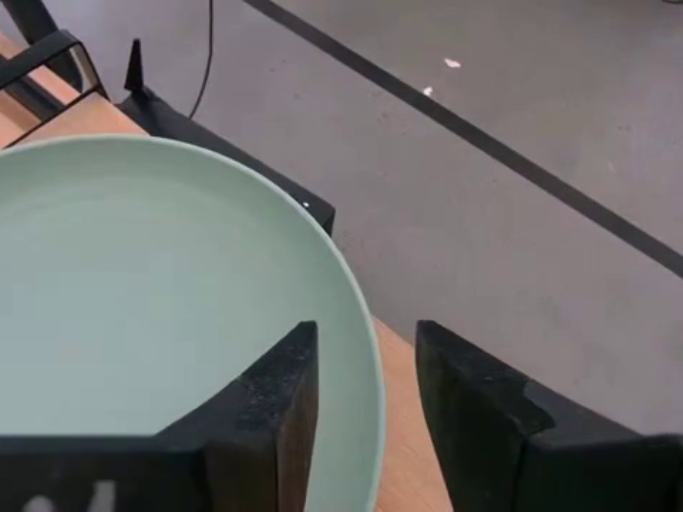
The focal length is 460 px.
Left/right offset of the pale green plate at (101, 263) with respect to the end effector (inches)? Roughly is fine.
Left: 4 inches

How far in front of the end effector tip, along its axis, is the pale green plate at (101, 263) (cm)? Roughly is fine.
8 centimetres

